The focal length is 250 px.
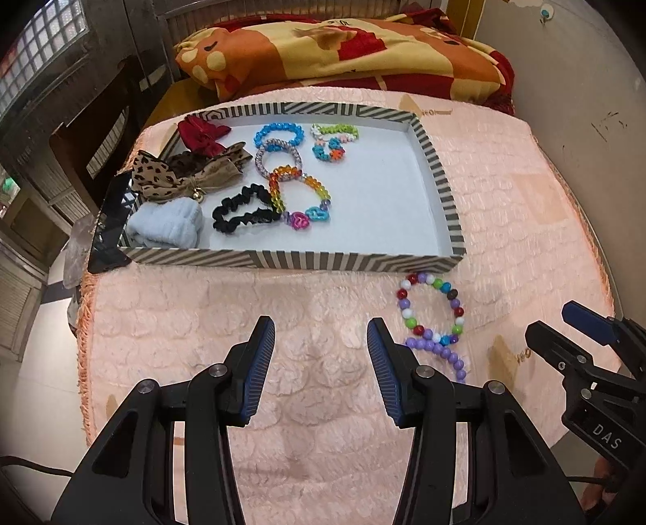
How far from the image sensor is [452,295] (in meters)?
0.207

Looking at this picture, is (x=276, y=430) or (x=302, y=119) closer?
(x=276, y=430)

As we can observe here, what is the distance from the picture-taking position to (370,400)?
172mm

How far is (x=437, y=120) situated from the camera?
1.092 feet

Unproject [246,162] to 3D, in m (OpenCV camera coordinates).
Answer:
(-0.090, -0.118, 0.271)

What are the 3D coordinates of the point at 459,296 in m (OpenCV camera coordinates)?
(0.131, 0.032, 0.213)

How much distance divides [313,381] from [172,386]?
0.416 ft

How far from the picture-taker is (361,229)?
237 mm

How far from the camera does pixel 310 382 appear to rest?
0.178 metres

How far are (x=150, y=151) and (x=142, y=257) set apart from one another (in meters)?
0.200

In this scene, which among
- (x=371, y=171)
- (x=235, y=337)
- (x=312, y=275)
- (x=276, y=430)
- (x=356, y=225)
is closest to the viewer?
(x=276, y=430)

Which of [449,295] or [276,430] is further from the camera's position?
[449,295]

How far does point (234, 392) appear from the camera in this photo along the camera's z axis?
0.070 m

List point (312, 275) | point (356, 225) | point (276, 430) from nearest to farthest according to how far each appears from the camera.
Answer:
point (276, 430) → point (312, 275) → point (356, 225)

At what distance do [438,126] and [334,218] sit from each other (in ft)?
0.865

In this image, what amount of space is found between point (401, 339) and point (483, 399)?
133 millimetres

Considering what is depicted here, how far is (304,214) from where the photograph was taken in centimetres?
23.7

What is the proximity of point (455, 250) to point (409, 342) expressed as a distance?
9.1cm

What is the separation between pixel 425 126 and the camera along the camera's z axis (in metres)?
0.328

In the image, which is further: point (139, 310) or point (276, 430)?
point (139, 310)

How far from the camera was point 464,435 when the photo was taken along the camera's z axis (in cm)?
15.6

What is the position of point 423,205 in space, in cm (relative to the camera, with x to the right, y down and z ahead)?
(11.0, -6.3, 25.4)

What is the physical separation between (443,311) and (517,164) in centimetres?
33.3
